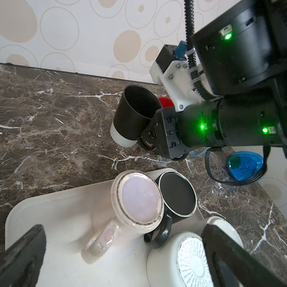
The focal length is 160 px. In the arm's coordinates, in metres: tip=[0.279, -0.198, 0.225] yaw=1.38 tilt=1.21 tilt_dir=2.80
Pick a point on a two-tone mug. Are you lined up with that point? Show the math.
Two-tone mug: at (132, 112)
Spot straight below the gripper: (72, 272)
Offset right in the picture ~ 0.045 m
Offset up in the picture ~ 0.208 m
Picture right, in the arm's axes = (cos(yaw), sin(yaw)) = (cos(1.38), sin(1.38)) = (0.190, 0.982)
Picture up, in the arm's axes = (-sin(yaw), cos(yaw)) = (-0.982, 0.190)
Move = offset right * picture right + offset up * picture up = 0.045 * (0.190, 0.982) + 0.208 * (-0.982, 0.190) = (-0.196, 0.084) m
Goal = tip + move = (0.279, -0.198) + (-0.196, 0.084) = (0.083, -0.114) m
Length of the move = sqrt((-0.196)**2 + 0.084**2) = 0.213 m
Lined up (within 0.02 m)? 0.213 >= 0.02, so no
